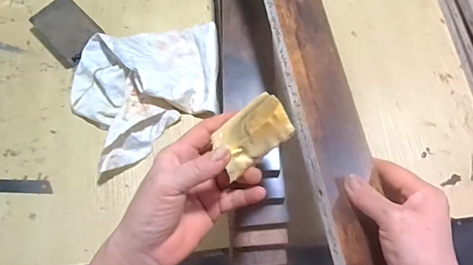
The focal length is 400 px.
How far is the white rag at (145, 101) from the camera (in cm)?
55.9
